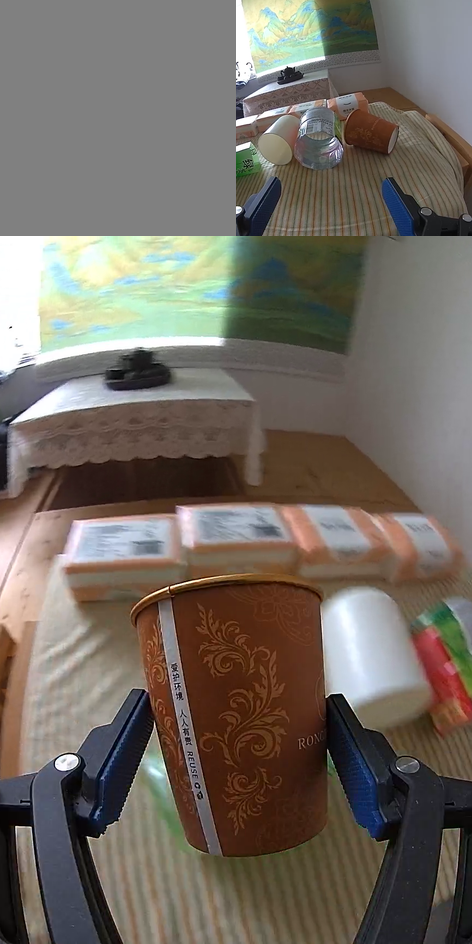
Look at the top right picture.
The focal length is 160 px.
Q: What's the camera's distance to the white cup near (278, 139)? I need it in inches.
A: It's about 9.8 in away.
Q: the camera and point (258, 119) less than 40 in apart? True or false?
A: True
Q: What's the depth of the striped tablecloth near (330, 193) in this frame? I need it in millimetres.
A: Maybe 205 mm.
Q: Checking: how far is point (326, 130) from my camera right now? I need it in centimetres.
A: Around 23.2 cm.
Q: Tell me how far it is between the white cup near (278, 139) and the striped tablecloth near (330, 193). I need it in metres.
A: Somewhere around 0.131 m.
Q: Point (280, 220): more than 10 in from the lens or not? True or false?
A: False
